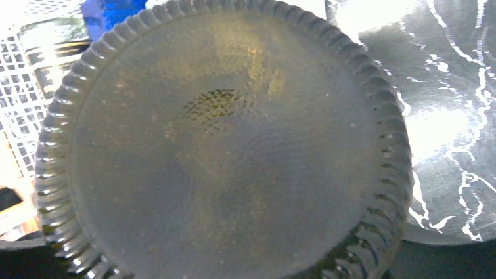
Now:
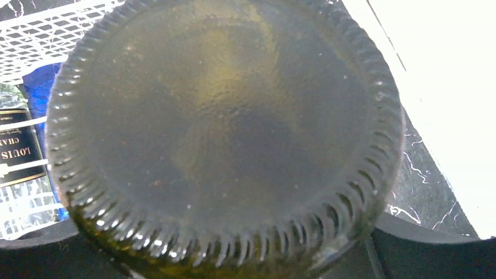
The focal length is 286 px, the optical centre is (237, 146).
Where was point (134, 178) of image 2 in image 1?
moved
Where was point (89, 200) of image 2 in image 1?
moved
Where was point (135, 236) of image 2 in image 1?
moved
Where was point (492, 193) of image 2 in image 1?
out of view
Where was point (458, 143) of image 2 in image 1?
out of view
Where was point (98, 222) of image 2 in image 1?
moved
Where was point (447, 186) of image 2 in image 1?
out of view
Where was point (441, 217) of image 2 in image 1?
out of view
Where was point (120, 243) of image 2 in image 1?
on the gripper
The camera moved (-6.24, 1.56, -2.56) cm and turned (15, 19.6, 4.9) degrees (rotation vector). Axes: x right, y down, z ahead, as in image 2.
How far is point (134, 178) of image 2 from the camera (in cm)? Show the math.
In image 1: it moved, so can't triangulate
Depth by eye: about 7.0 cm
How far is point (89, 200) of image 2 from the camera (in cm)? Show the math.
In image 1: it moved, so can't triangulate
Depth by eye: about 6.6 cm
